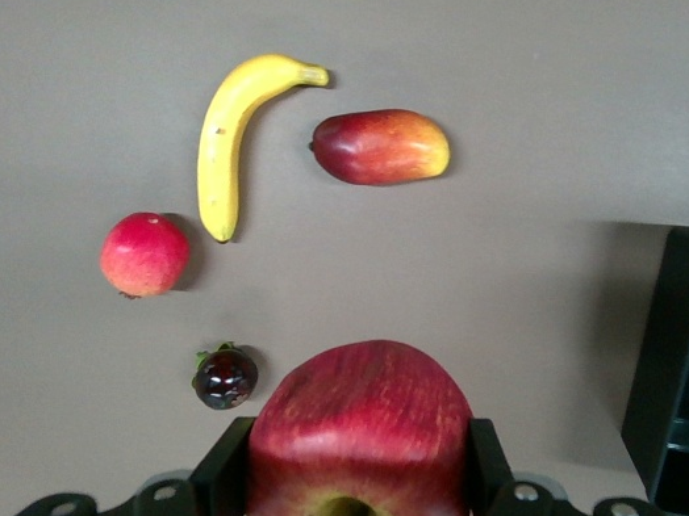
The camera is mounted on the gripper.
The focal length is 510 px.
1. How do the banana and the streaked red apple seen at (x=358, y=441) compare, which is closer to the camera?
streaked red apple
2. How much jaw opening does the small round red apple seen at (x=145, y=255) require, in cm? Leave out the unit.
7.7
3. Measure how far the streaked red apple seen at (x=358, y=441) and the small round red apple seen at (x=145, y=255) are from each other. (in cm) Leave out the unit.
40.1
